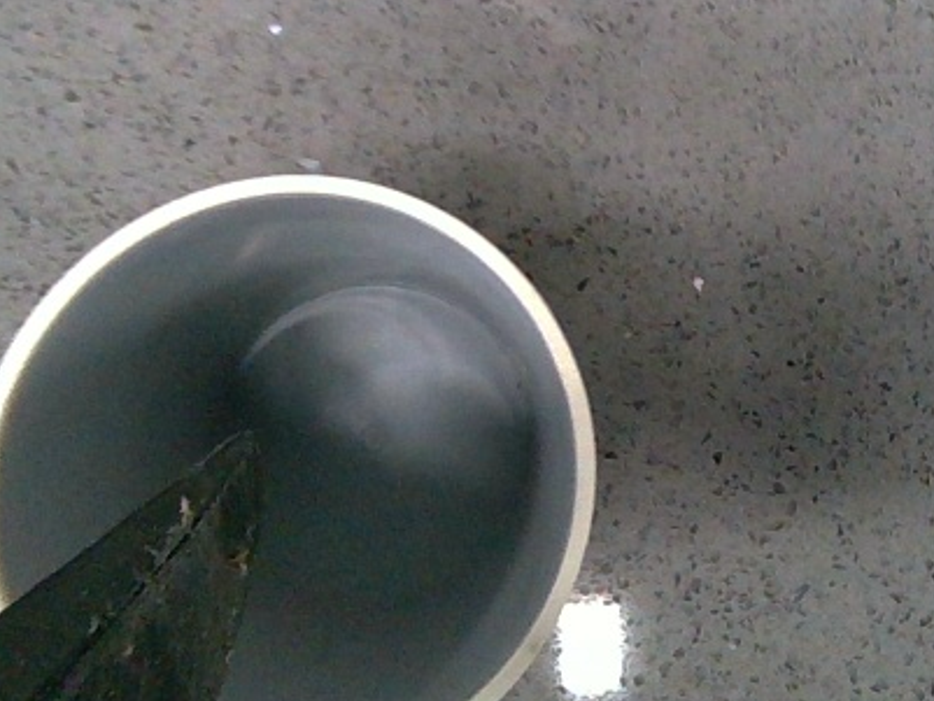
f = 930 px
Operator: Question for the scene: gripper goes 20 cm ahead in its facing direction — is the cup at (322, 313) still beyond it? (yes/no)
Robot: No.
Operator: Which way should the end effector shift to line up with the cup, left or right?
Robot: left
